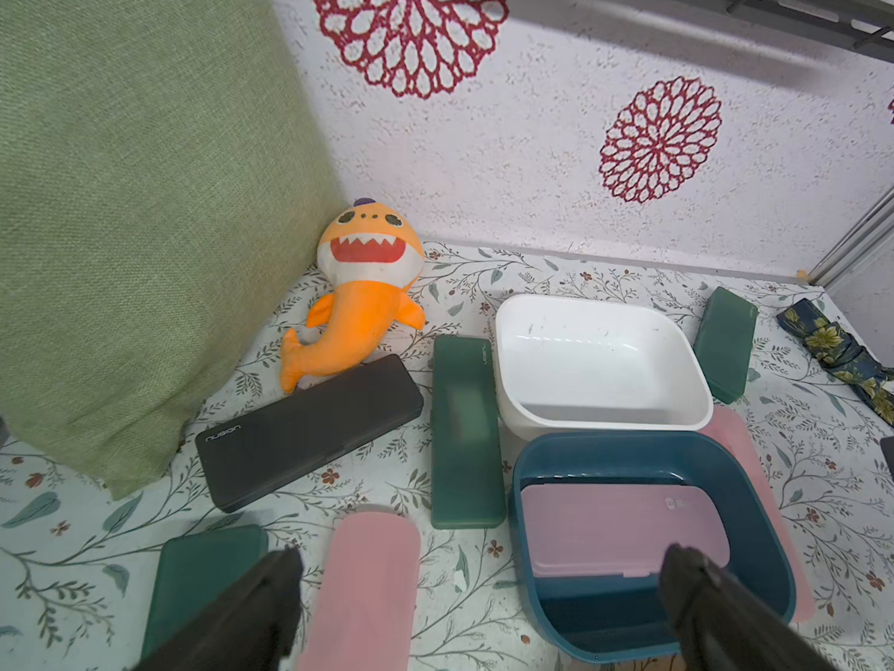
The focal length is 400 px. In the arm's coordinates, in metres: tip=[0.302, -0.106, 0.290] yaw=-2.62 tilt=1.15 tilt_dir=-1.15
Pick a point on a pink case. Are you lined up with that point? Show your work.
Pink case: pixel (352, 664)
Going straight down, the gripper lands at: (412, 649)
Offset right in the image ≈ -0.044 m
Offset up in the image ≈ -0.010 m
Image right, in the arm's axes = (cos(yaw), sin(yaw)) = (cos(-2.62), sin(-2.62)) = (-0.867, -0.498)
Image up, in the arm's axes = (-sin(yaw), cos(yaw)) = (0.498, -0.867)
Move = offset right × image right + offset up × image up = -0.044 × (-0.867, -0.498) + (-0.010) × (0.498, -0.867) = (0.033, 0.031) m
New position = tip + move = (0.302, -0.106) + (0.033, 0.031) = (0.335, -0.075) m
Distance to move = √(0.033² + 0.031²) = 0.045 m
Lined up (within 0.02 m)? 0.045 ≥ 0.02, so no
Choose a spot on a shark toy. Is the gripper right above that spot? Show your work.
Shark toy: pixel (372, 259)
Going straight down, the gripper lands at: (412, 649)
Offset right in the image ≈ -0.086 m
Offset up in the image ≈ 0.311 m
Image right, in the arm's axes = (cos(yaw), sin(yaw)) = (cos(-2.62), sin(-2.62)) = (-0.867, -0.498)
Image up, in the arm's axes = (-sin(yaw), cos(yaw)) = (0.498, -0.867)
Move = offset right × image right + offset up × image up = -0.086 × (-0.867, -0.498) + 0.311 × (0.498, -0.867) = (0.229, -0.227) m
New position = tip + move = (0.302, -0.106) + (0.229, -0.227) = (0.531, -0.333) m
Distance to move = √(0.229² + (-0.227)²) = 0.322 m
Lined up (within 0.02 m)? 0.322 ≥ 0.02, so no
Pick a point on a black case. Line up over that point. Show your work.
Black case: pixel (273, 445)
Going straight down, the gripper lands at: (412, 649)
Offset right in the image ≈ -0.141 m
Offset up in the image ≈ 0.136 m
Image right, in the arm's axes = (cos(yaw), sin(yaw)) = (cos(-2.62), sin(-2.62)) = (-0.867, -0.498)
Image up, in the arm's axes = (-sin(yaw), cos(yaw)) = (0.498, -0.867)
Move = offset right × image right + offset up × image up = -0.141 × (-0.867, -0.498) + 0.136 × (0.498, -0.867) = (0.190, -0.048) m
New position = tip + move = (0.302, -0.106) + (0.190, -0.048) = (0.492, -0.154) m
Distance to move = √(0.190² + (-0.048)²) = 0.196 m
Lined up already (within 0.02 m)? 0.196 ≥ 0.02, so no
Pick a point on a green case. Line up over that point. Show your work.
Green case: pixel (467, 505)
Going straight down, the gripper lands at: (412, 649)
Offset right in the image ≈ 0.035 m
Offset up in the image ≈ 0.100 m
Image right, in the arm's axes = (cos(yaw), sin(yaw)) = (cos(-2.62), sin(-2.62)) = (-0.867, -0.498)
Image up, in the arm's axes = (-sin(yaw), cos(yaw)) = (0.498, -0.867)
Move = offset right × image right + offset up × image up = 0.035 × (-0.867, -0.498) + 0.100 × (0.498, -0.867) = (0.019, -0.104) m
New position = tip + move = (0.302, -0.106) + (0.019, -0.104) = (0.321, -0.210) m
Distance to move = √(0.019² + (-0.104)²) = 0.106 m
Lined up already (within 0.02 m)? 0.106 ≥ 0.02, so no
